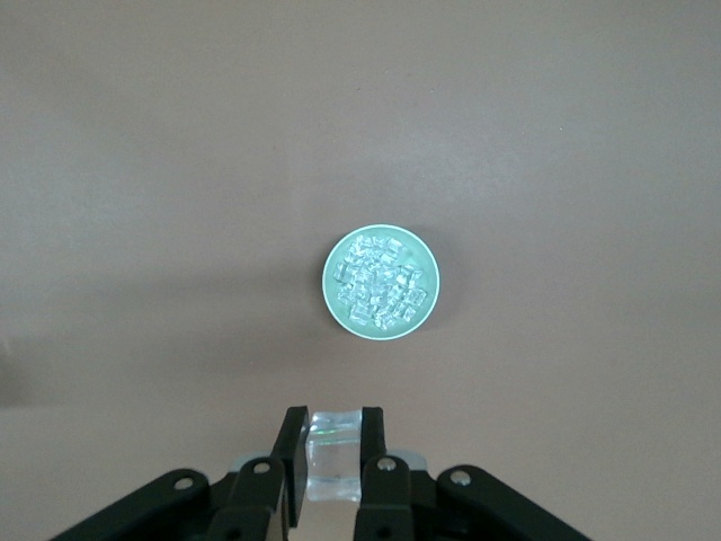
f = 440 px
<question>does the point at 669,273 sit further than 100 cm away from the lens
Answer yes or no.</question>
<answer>No.</answer>
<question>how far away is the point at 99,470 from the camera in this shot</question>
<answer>59.7 cm.</answer>
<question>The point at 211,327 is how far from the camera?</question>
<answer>56.6 cm.</answer>
